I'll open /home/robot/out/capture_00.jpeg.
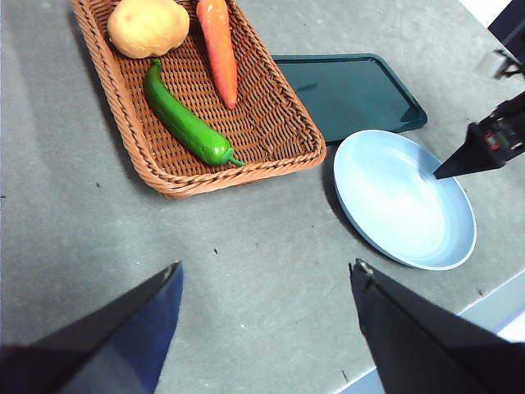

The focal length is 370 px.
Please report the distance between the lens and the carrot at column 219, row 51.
42.9 centimetres
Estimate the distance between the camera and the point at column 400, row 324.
9.4 centimetres
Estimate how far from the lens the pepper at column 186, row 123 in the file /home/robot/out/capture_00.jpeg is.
36.2 centimetres
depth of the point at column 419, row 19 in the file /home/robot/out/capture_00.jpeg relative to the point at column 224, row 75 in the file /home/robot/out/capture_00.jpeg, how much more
38.6 centimetres
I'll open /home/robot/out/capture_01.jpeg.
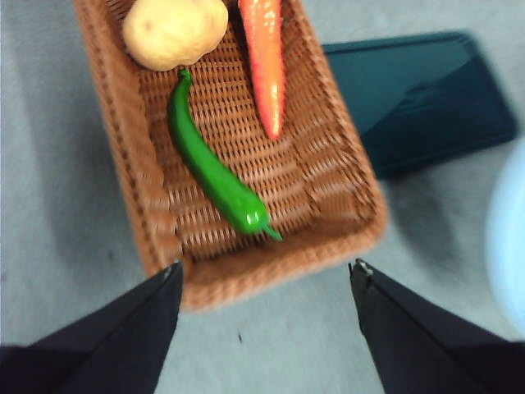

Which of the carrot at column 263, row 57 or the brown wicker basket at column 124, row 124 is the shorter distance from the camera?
The brown wicker basket
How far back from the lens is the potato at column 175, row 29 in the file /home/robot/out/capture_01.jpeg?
30.2 centimetres
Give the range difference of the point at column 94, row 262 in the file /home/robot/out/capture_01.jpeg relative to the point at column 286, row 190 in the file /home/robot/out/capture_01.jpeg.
-5.4 centimetres
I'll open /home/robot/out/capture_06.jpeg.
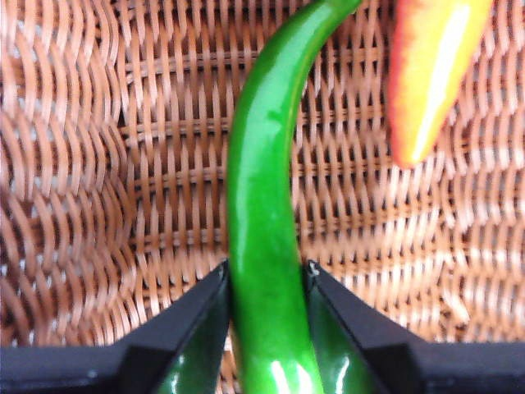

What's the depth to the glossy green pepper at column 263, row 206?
11.5 centimetres
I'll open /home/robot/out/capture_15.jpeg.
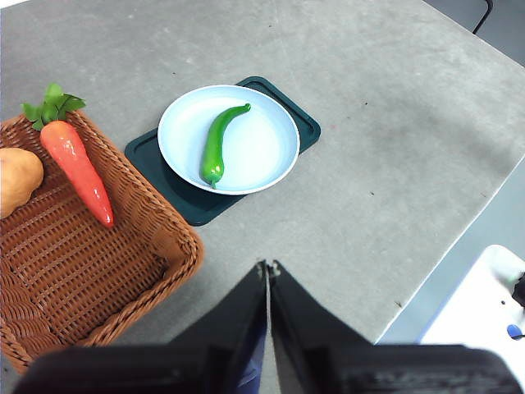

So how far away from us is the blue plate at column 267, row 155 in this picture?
55.2 centimetres
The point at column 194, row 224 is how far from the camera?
47.7 centimetres
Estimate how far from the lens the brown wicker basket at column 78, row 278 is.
41.3 centimetres
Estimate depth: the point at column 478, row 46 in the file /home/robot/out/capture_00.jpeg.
85.6 centimetres
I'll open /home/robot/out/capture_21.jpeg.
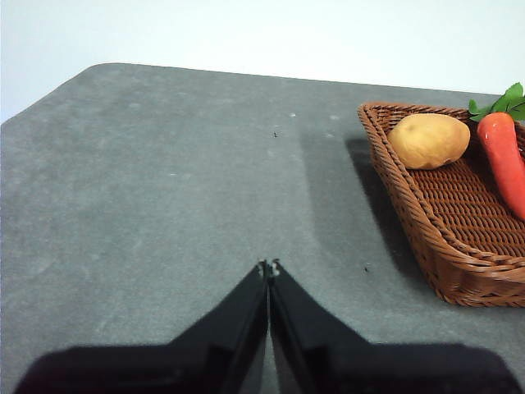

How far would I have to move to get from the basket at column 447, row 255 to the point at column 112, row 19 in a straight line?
67.1 centimetres
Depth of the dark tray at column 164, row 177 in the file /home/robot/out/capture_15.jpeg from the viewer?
50.6 centimetres
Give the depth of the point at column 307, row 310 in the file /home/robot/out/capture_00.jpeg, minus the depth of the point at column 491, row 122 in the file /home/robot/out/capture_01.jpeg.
-11.8 centimetres
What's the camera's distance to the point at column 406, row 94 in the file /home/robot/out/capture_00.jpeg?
61.0 centimetres
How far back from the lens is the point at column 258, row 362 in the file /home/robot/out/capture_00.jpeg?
30.6 centimetres
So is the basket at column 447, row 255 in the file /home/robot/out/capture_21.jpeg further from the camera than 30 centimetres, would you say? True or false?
False
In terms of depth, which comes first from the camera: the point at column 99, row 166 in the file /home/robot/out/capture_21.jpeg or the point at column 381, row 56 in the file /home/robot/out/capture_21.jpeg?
The point at column 99, row 166 in the file /home/robot/out/capture_21.jpeg
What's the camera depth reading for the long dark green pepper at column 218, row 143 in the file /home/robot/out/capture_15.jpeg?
52.2 centimetres
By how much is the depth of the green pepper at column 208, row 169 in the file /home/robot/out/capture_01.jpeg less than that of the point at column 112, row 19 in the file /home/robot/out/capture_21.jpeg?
35.8 centimetres
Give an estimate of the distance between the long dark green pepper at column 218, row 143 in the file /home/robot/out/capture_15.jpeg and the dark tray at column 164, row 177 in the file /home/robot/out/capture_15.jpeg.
8.7 centimetres
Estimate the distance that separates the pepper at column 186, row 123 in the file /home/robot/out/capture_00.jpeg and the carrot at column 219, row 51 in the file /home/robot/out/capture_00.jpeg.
12.0 centimetres
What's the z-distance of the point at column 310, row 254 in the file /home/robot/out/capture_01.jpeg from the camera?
27.6 centimetres
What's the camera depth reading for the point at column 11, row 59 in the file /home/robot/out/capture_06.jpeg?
10.1 centimetres
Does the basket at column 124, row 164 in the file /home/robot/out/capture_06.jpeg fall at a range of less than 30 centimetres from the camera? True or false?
True
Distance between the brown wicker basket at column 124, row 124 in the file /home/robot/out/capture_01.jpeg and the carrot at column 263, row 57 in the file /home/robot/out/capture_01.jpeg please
14.3 centimetres
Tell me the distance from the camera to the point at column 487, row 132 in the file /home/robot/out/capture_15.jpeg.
66.0 centimetres
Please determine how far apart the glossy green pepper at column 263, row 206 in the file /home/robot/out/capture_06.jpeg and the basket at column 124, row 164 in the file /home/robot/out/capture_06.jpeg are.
6.2 centimetres
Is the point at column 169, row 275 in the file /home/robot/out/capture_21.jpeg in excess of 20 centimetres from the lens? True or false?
True
